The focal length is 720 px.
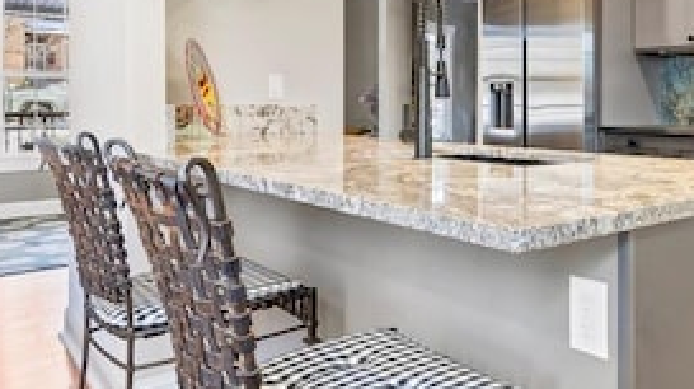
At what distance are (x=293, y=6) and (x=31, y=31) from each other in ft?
15.5

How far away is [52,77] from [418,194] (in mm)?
6956

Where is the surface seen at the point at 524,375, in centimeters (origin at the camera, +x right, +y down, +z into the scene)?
(34, 34, 134)

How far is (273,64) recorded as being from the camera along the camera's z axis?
11.4 feet

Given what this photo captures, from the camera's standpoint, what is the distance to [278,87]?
3483 mm

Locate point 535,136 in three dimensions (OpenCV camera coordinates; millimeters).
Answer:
(1156, -355, 4284)

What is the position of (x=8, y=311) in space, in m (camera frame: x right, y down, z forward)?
(-1.68, 0.58, 4.31)

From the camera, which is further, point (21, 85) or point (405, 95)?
point (21, 85)

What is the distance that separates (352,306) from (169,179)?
90 centimetres

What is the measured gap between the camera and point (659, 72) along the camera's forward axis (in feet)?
13.9

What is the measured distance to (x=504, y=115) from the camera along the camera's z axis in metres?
4.49

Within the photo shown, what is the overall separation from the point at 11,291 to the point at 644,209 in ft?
14.4

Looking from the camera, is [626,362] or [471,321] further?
[471,321]

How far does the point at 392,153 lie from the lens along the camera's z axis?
224 cm

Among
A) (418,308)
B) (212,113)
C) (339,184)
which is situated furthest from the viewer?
(212,113)

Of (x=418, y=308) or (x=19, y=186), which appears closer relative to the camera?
(x=418, y=308)

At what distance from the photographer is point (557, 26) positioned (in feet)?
13.4

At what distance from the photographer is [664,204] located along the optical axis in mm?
1054

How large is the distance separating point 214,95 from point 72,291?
46.0 inches

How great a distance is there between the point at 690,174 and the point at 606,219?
0.61m

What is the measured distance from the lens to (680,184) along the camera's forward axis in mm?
1270

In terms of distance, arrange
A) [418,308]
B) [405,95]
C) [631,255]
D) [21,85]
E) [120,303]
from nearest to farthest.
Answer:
[631,255] → [418,308] → [120,303] → [405,95] → [21,85]

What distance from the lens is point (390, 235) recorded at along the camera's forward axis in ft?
5.61
